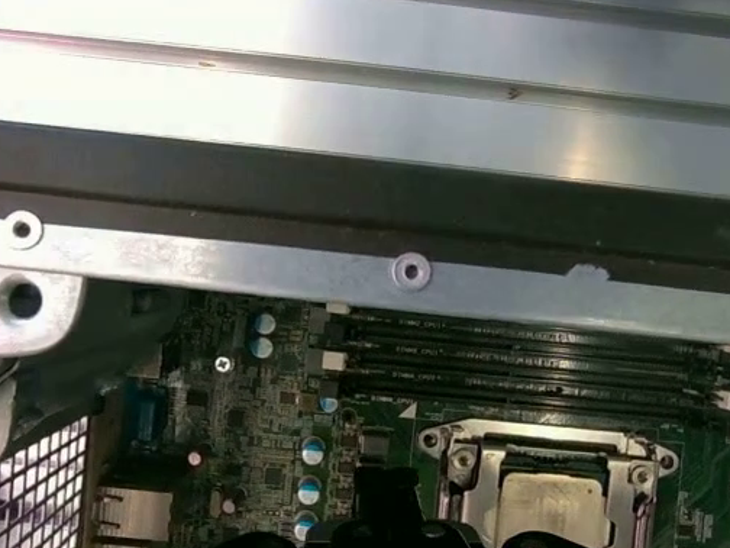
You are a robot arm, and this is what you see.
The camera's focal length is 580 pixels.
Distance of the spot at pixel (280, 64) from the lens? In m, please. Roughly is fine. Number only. 0.25
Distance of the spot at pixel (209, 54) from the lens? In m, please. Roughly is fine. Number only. 0.24
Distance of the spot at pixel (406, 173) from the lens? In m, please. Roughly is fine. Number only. 0.07
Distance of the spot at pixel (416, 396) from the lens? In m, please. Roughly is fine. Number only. 0.22
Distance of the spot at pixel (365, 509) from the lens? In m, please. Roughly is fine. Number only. 0.13
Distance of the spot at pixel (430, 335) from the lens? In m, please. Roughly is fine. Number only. 0.22
